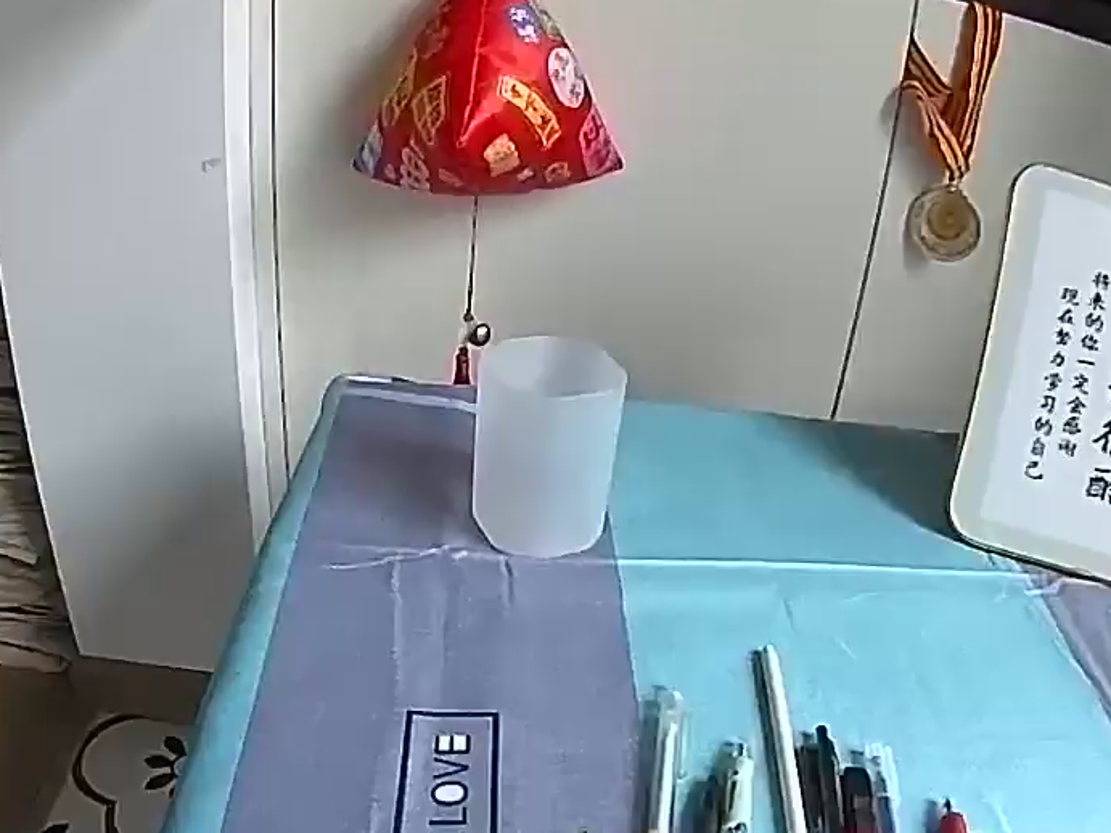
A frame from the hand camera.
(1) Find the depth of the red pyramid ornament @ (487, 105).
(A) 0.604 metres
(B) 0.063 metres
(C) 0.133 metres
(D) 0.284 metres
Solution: (A) 0.604 metres
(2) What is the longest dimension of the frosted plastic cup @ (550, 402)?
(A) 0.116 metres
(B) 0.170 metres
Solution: (A) 0.116 metres
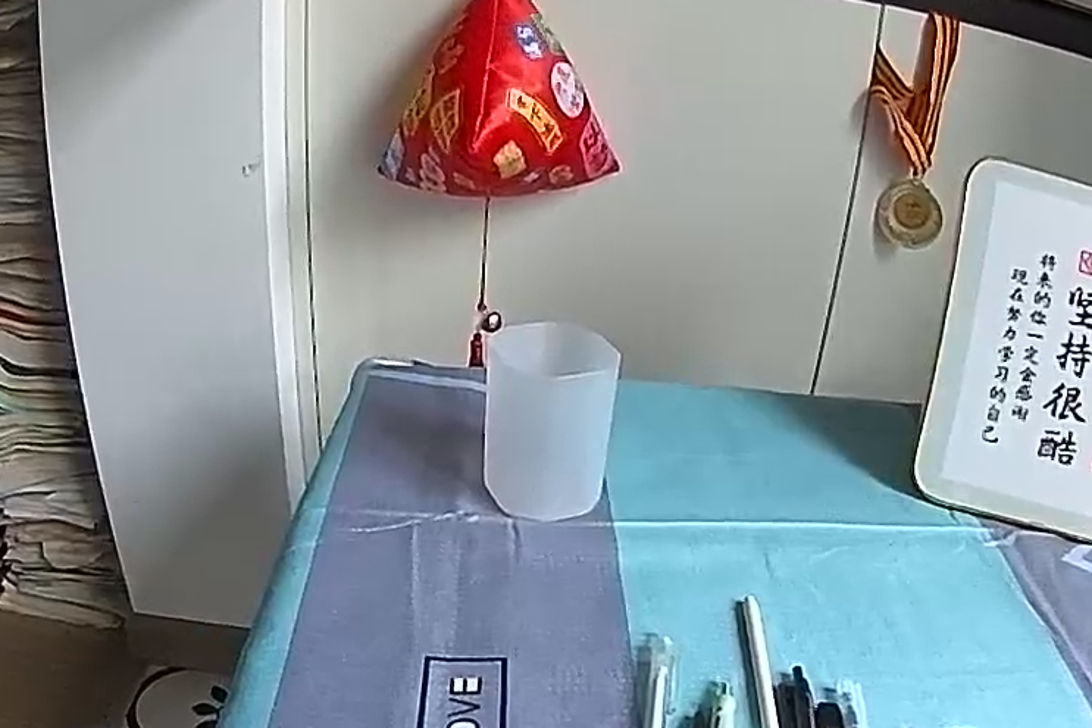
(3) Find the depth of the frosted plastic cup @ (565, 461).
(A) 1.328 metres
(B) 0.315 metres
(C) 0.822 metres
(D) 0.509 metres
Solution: (D) 0.509 metres
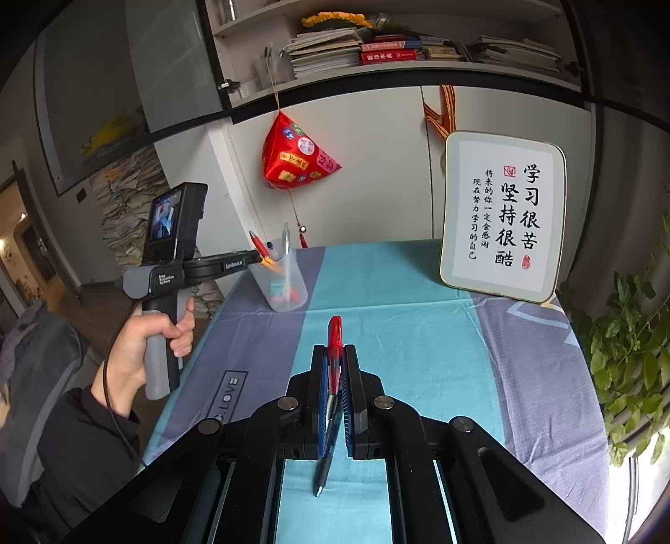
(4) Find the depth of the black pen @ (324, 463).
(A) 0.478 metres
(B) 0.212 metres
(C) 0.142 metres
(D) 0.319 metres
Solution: (B) 0.212 metres
